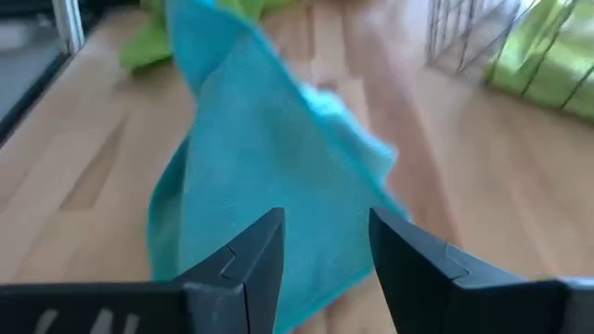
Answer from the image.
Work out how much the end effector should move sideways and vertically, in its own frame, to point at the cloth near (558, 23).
right: 23.2 centimetres, up: 8.5 centimetres

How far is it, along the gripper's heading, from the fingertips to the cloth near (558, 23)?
around 21.7 centimetres

